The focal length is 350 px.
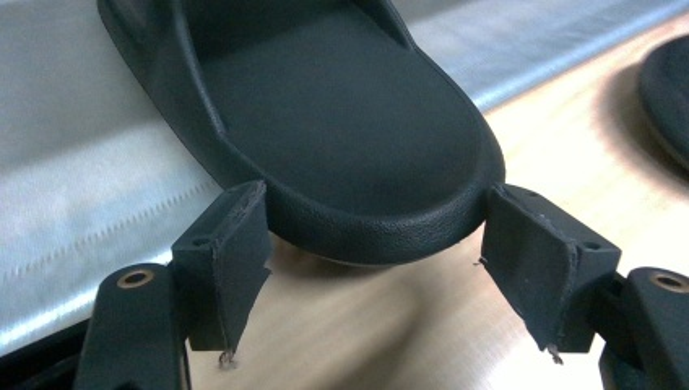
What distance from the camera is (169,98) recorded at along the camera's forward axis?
121mm

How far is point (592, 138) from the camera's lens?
16.3 centimetres

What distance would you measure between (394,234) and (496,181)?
0.038 meters

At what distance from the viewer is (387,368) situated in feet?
0.359

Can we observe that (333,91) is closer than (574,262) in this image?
No

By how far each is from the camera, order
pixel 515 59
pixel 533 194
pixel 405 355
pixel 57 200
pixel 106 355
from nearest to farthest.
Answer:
1. pixel 106 355
2. pixel 533 194
3. pixel 405 355
4. pixel 57 200
5. pixel 515 59

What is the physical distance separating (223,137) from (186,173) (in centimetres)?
5.0

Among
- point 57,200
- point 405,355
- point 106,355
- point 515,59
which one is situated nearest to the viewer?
point 106,355

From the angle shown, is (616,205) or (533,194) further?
(616,205)

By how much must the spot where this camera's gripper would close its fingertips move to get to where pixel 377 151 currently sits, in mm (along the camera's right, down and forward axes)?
(1, -22, 3)

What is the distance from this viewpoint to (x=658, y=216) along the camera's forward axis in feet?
0.459

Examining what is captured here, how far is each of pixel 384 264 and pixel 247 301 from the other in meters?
0.035

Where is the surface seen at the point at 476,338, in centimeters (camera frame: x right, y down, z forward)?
(4.3, 4.7, 11.4)

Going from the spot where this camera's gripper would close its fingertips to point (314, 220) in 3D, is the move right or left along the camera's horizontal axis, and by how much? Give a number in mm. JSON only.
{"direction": "left", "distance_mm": 17}

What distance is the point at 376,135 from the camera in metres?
0.124

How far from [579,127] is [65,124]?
0.784ft

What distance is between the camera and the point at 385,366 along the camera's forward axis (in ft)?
0.360

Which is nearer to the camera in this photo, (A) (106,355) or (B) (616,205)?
(A) (106,355)

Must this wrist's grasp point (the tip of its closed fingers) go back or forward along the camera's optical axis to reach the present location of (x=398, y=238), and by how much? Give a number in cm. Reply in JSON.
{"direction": "back", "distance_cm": 2.4}

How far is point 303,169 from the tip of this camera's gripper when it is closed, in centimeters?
2.8

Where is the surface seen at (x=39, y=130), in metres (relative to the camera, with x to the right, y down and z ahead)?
(-0.136, -0.029, 0.156)

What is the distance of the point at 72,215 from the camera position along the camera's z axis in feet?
0.434

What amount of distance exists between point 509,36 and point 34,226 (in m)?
0.245

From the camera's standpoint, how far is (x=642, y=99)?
153 mm

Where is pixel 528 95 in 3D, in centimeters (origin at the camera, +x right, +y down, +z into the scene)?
(9.4, -5.1, 17.9)

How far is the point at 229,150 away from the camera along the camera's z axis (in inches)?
3.98
